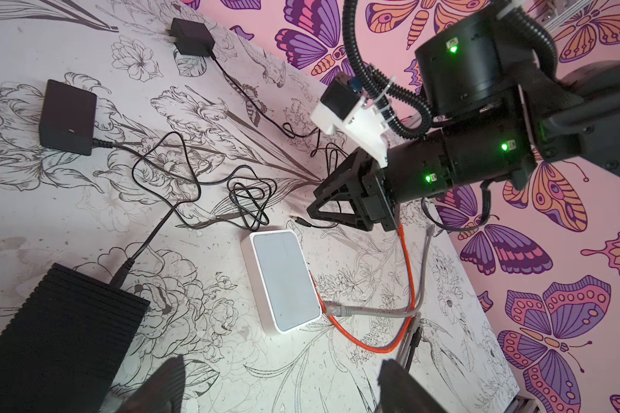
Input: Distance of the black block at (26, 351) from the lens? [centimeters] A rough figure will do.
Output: About 15 cm.
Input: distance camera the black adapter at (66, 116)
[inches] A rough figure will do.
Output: About 8 in.
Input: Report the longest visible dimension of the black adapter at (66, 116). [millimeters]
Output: About 54 mm.
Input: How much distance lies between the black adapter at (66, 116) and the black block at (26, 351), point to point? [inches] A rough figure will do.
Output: About 7 in.
